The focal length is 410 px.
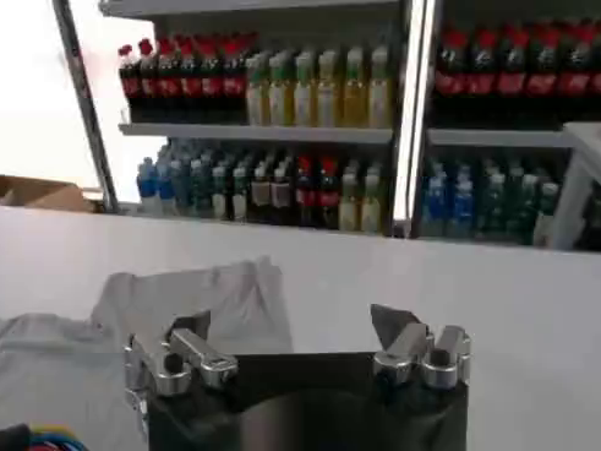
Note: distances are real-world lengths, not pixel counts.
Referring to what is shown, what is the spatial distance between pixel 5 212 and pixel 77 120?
1810mm

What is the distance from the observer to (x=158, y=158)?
1.522m

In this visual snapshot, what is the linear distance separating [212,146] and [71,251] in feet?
3.574

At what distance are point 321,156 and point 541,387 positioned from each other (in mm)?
1088

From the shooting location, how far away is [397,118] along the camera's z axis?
1.091 metres

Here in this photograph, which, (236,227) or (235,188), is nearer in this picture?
(236,227)

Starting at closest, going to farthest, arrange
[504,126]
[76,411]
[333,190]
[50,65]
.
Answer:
1. [76,411]
2. [504,126]
3. [333,190]
4. [50,65]

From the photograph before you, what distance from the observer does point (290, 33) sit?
1.428 meters

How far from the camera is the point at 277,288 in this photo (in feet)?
1.301

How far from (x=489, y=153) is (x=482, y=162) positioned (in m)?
0.072

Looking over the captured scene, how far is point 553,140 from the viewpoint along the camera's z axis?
1041 mm

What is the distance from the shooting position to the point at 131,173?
2181 mm

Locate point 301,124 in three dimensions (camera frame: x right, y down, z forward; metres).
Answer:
(0.002, -0.299, 1.215)

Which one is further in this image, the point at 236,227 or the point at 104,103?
the point at 104,103

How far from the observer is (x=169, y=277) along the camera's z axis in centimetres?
41.8

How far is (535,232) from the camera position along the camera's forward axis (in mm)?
1177

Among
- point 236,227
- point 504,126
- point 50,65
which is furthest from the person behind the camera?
point 50,65

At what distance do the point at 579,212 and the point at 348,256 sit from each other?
795mm

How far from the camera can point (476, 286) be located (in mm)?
394

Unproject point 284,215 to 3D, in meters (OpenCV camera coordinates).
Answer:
(-0.054, -0.034, 1.339)

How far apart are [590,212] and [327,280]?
1058 mm

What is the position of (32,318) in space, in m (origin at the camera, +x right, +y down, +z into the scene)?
(-0.250, 0.086, 0.363)
